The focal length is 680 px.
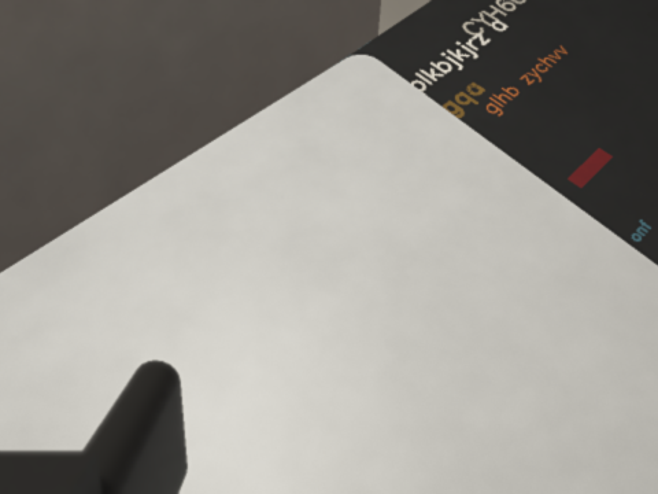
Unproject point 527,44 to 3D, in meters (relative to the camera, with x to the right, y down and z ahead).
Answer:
(0.154, -0.158, 0.522)

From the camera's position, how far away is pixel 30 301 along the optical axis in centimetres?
39.4

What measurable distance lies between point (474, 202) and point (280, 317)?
0.148 m

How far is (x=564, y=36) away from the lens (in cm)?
52.8

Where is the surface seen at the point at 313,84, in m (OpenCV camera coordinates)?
(-0.011, -0.118, 0.493)

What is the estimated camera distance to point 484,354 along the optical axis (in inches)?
14.86

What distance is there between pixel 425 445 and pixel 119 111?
0.488 metres

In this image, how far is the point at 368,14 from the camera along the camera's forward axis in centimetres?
89.8

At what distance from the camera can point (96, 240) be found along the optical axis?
1.367 feet

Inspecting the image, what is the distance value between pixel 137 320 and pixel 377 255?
14.5 cm

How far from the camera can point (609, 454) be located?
13.67 inches

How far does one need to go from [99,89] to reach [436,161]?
1.188 feet

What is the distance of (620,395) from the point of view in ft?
1.197

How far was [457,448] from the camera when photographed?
34.9 cm

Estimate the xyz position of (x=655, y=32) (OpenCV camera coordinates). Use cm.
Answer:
(26.2, -17.2, 53.3)

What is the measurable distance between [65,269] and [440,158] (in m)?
0.247

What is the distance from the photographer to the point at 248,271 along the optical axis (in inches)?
15.98
